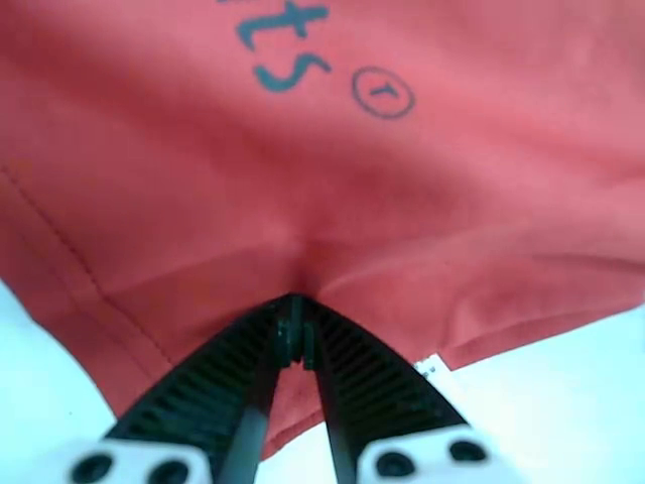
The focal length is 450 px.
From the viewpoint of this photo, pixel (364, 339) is 10.9 centimetres away.
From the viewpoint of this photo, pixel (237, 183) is 12.3 centimetres away.
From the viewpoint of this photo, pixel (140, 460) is 7.1 centimetres away.
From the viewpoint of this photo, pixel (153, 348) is 12.6 centimetres away.
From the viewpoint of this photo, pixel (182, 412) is 8.5 centimetres away.
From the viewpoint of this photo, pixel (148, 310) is 12.4 centimetres away.
